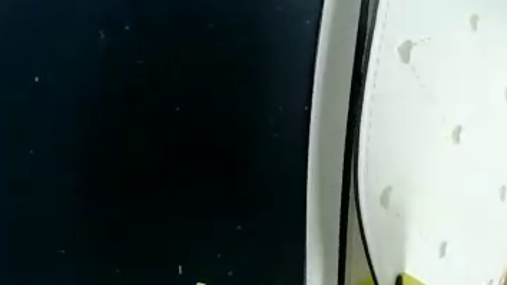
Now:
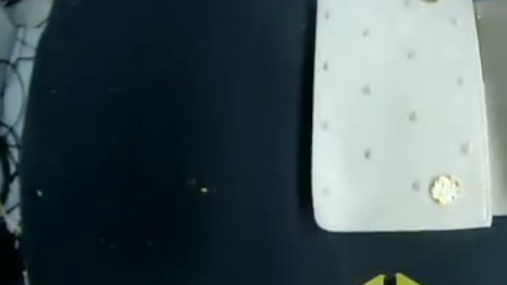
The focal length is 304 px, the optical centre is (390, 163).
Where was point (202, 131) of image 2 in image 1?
[195, 170]
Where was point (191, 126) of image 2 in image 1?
[172, 160]
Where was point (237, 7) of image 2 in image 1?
out of view
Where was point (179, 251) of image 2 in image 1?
out of view
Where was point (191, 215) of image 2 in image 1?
out of view
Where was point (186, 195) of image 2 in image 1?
out of view
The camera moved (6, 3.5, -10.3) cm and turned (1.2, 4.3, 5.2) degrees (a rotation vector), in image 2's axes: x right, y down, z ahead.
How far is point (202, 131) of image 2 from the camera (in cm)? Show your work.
In image 1: (195, 170)
Lens distortion: too large to triangulate
Estimated depth ≈ 19.2 cm
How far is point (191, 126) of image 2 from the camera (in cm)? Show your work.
In image 1: (172, 160)
Lens distortion: too large to triangulate
Estimated depth ≈ 18.7 cm
